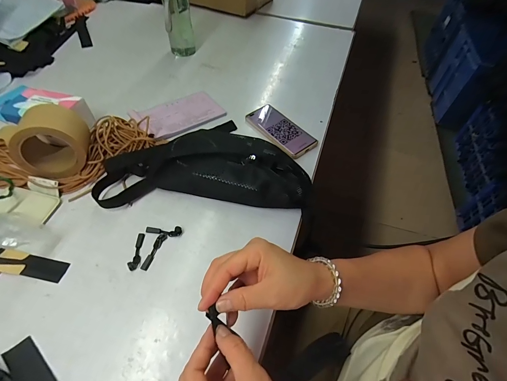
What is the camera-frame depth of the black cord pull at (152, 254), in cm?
42.5
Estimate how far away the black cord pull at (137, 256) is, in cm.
42.3
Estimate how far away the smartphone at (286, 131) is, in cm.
60.5
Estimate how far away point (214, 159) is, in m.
0.46
